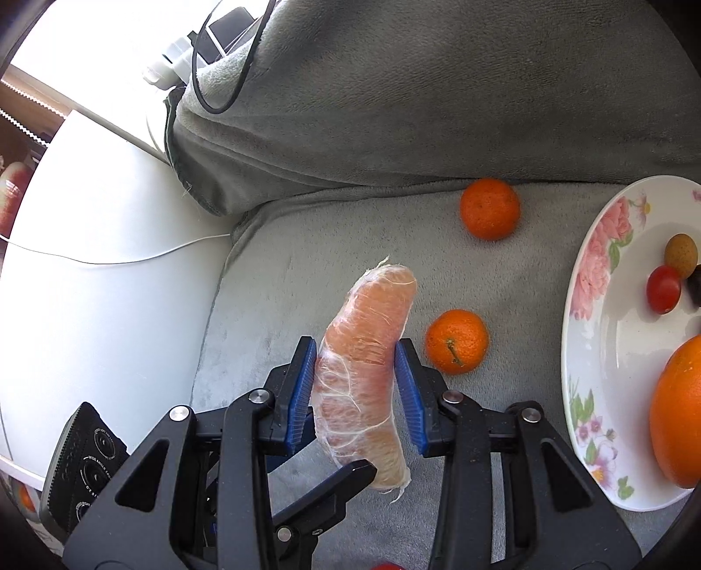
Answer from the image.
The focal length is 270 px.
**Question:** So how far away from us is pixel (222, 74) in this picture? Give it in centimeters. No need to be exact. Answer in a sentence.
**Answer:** The distance between the lens and pixel (222, 74) is 11 centimeters.

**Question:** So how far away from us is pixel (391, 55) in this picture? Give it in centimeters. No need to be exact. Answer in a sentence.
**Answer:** The distance between the lens and pixel (391, 55) is 9 centimeters.

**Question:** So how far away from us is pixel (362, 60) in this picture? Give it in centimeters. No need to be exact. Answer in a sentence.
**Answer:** The distance between the lens and pixel (362, 60) is 10 centimeters.

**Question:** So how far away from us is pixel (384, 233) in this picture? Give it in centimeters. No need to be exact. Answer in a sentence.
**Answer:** The distance between the lens and pixel (384, 233) is 23 centimeters.

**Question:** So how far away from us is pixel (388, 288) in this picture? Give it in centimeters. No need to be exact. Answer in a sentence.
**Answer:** The distance between the lens and pixel (388, 288) is 12 centimeters.

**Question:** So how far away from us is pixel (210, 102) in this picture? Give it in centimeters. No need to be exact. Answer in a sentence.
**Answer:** The distance between the lens and pixel (210, 102) is 13 centimeters.

